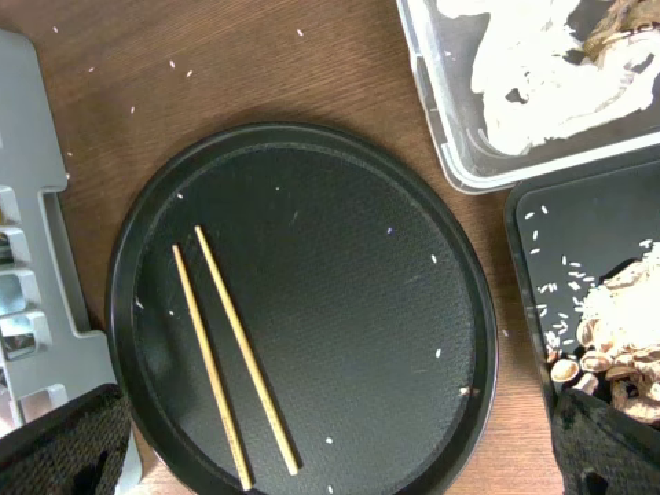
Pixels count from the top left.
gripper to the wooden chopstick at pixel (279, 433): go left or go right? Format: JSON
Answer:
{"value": "left"}
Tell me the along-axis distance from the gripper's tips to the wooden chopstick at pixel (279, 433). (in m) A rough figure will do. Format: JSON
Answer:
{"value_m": 0.22}
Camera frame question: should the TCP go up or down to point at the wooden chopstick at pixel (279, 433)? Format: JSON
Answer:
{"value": "down"}
